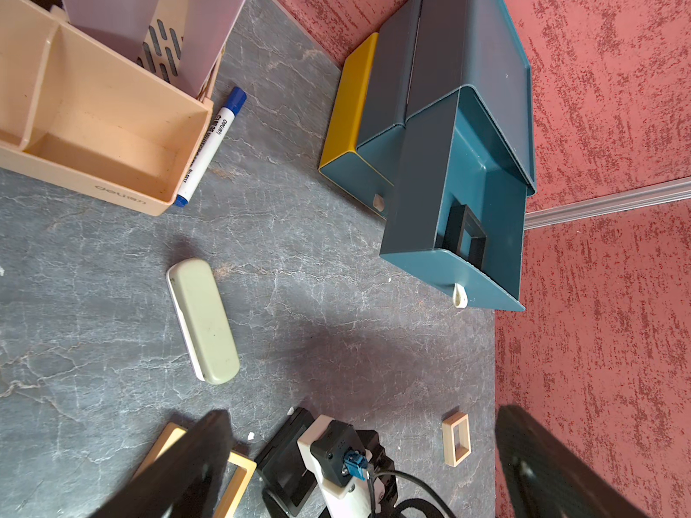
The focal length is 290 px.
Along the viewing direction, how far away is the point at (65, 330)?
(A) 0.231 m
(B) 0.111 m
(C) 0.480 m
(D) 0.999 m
(A)
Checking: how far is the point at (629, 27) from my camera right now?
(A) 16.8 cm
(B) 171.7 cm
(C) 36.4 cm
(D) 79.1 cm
(C)
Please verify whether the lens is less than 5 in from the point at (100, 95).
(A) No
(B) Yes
(A)
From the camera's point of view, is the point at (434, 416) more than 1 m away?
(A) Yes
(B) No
(B)
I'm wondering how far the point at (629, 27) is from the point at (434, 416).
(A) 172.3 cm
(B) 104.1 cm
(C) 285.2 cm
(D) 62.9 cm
(D)
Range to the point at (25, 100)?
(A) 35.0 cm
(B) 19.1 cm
(B)
